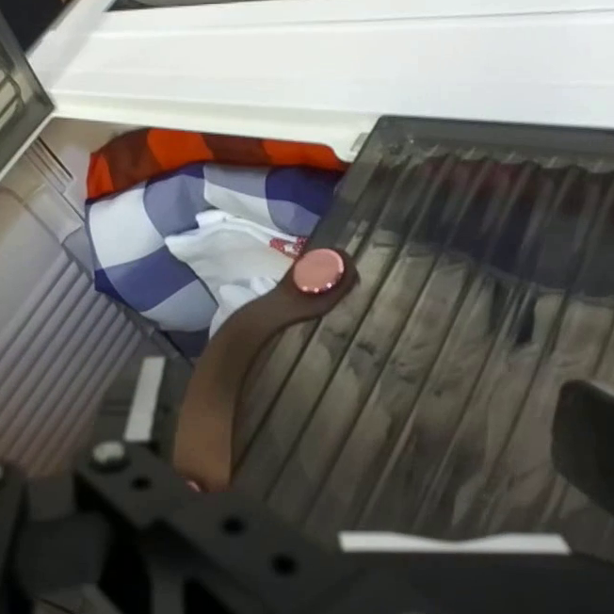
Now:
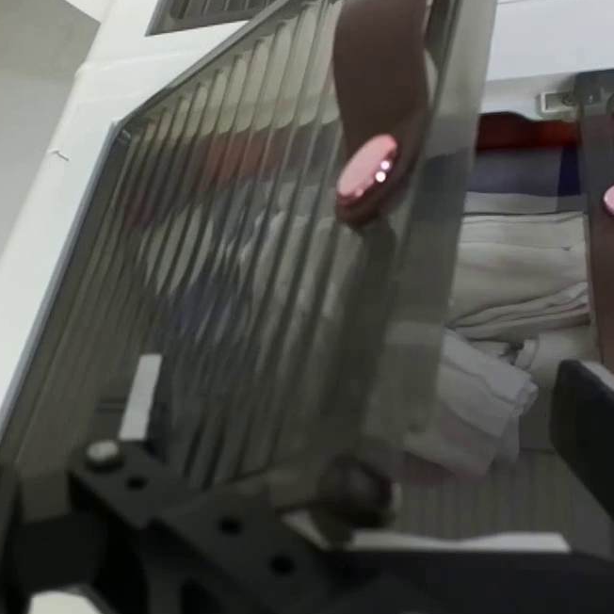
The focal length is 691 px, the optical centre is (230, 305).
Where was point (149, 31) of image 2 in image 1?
[109, 7]
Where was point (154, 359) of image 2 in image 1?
on the gripper
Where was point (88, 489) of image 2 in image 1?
on the gripper
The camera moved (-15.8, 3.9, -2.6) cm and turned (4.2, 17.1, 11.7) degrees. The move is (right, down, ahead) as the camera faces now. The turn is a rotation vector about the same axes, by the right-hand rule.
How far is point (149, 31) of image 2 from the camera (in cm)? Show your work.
Same point in image 1: (109, 7)
Lens distortion: small
Corrected for the turn = (109, 7) rotated by (-4.2, -17.1, -11.7) degrees = (-175, 90)
Shift in x = -175 - 149 = -324 px
Pixels from centre = -175 - 230 = -405 px
Depth = (focal length * move right - pixels from centre * move ahead) / shift = (691 * (-15.8) - (-405) * (-2.6)) / (-324) = (-10917.8 - 1053) / (-324) = -11970.8 / (-324) = 36.9 cm
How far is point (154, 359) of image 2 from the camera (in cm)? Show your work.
Same point in image 1: it moves with the camera, so can't triangulate
Depth ≈ 15.5 cm
